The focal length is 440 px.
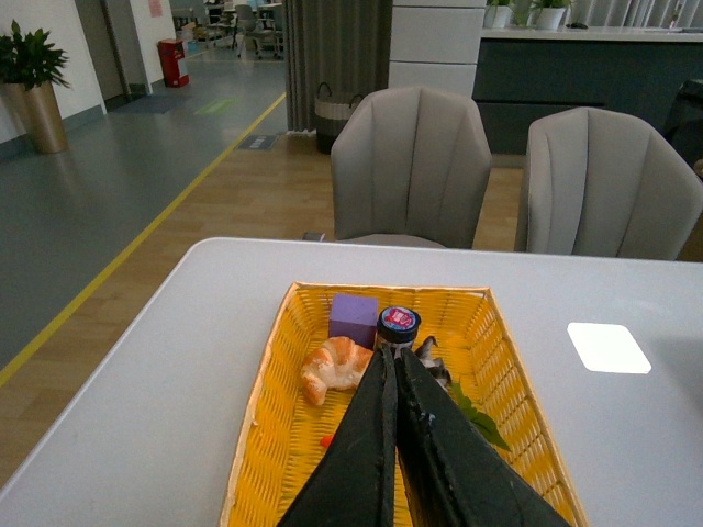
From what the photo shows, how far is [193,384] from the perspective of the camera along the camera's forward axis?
1.786ft

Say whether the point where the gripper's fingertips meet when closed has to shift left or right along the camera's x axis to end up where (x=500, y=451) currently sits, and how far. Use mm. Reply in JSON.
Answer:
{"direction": "right", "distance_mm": 144}

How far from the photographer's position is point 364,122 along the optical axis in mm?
1117

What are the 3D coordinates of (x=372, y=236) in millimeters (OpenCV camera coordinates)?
(65, -97, 1296)

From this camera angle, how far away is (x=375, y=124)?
3.723 ft

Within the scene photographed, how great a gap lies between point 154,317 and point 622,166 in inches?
42.62

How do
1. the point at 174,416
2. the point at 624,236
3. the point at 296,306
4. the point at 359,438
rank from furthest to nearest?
the point at 624,236 → the point at 296,306 → the point at 174,416 → the point at 359,438

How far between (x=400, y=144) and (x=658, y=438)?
86.9 centimetres

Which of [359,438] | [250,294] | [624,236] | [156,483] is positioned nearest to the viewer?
[359,438]

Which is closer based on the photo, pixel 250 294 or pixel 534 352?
pixel 534 352

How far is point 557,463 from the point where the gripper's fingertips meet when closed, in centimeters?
36.2

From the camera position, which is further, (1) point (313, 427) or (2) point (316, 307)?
(2) point (316, 307)

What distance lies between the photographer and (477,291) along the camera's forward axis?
23.36 inches

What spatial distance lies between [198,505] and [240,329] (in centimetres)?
26.2

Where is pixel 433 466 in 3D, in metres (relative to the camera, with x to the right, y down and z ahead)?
(0.013, 0.030, 0.067)

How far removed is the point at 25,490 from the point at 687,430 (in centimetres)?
70.6

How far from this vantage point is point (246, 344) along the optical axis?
1.990ft

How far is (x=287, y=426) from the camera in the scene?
0.46 metres

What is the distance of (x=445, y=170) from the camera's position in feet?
3.69

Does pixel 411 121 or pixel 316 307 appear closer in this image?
pixel 316 307

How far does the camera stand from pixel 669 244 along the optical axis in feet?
3.52

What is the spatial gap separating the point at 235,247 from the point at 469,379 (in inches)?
20.20

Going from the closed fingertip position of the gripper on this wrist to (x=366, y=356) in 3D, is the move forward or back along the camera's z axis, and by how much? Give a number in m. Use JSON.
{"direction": "forward", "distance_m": 0.406}

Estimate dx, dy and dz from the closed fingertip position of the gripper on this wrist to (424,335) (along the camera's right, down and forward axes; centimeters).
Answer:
(9.1, 6.8, 49.1)

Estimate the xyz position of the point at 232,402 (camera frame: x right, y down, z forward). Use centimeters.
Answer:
(-14.0, 15.8, 51.8)

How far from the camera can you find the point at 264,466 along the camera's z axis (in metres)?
0.40

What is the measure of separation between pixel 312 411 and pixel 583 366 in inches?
14.29
